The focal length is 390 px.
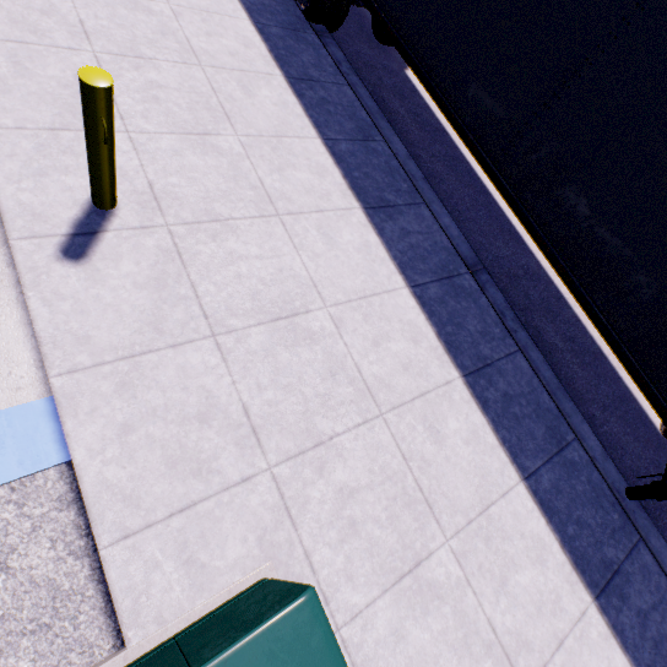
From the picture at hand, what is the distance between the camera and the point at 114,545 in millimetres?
2504

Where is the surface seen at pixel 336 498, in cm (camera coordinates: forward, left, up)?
(328, -2, -139)

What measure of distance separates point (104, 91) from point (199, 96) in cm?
250

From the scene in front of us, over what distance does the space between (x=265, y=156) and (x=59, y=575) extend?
15.0 feet

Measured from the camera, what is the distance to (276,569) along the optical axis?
2.84 metres

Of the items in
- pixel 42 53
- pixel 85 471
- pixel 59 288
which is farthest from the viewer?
pixel 42 53

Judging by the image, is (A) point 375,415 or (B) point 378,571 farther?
(A) point 375,415

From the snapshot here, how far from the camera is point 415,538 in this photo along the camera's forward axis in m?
3.42

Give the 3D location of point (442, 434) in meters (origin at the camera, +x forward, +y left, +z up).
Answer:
(4.07, -1.11, -1.05)

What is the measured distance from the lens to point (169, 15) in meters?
5.37

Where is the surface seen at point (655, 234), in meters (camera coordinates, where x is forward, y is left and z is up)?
(3.89, -3.09, 0.94)

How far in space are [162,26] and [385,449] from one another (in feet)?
19.8

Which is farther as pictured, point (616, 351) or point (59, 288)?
point (616, 351)

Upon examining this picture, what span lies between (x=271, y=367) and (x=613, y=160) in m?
3.94

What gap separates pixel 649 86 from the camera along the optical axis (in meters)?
3.68

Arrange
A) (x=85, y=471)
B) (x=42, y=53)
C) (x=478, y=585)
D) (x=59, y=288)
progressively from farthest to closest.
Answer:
(x=42, y=53) → (x=478, y=585) → (x=59, y=288) → (x=85, y=471)

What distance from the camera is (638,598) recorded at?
13.7 ft

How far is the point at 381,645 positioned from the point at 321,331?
8.70 ft

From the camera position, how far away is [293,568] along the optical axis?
290 centimetres

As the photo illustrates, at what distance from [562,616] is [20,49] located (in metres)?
7.77

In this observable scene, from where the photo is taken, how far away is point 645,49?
3649mm

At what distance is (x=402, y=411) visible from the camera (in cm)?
399

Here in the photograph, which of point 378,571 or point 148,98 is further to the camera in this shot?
point 148,98
